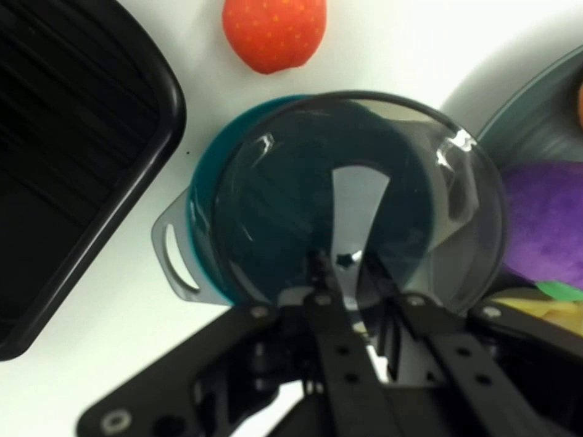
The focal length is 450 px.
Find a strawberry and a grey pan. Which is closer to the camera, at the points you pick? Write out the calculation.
Strawberry: at (274, 34), depth ≈ 22.2 cm
Grey pan: at (533, 123), depth ≈ 26.0 cm
Compare the depths: 22.2 < 26.0
Closer: strawberry
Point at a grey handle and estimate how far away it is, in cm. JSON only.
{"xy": [358, 192], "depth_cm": 16.1}
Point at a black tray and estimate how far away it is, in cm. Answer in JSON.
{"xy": [46, 123], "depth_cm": 28.7}
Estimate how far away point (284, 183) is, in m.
0.165
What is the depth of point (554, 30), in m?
0.252
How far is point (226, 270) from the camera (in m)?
0.182
